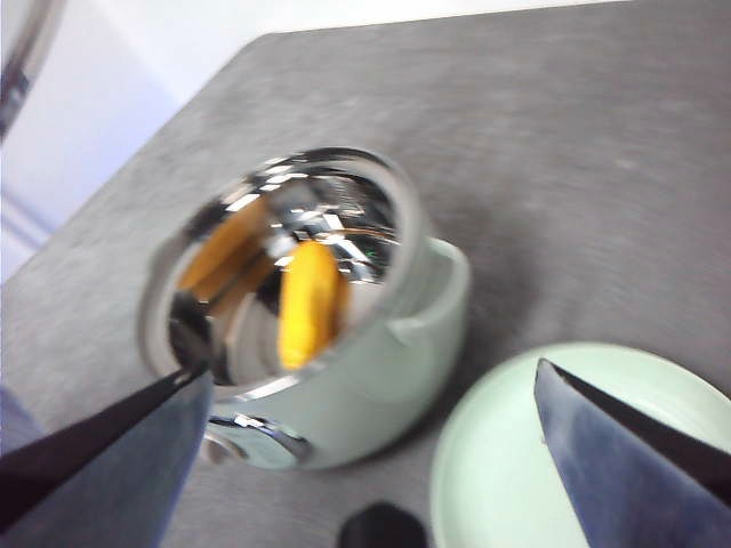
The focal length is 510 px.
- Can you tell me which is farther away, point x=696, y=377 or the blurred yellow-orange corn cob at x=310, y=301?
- The blurred yellow-orange corn cob at x=310, y=301, it's more distant.
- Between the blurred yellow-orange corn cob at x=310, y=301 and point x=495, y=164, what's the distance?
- Roughly 0.268 m.
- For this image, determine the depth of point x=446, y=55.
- Close to 0.730 m.
